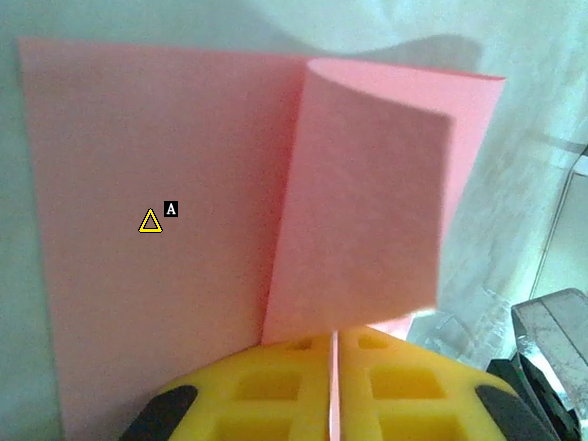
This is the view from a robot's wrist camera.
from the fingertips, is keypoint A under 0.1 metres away yes
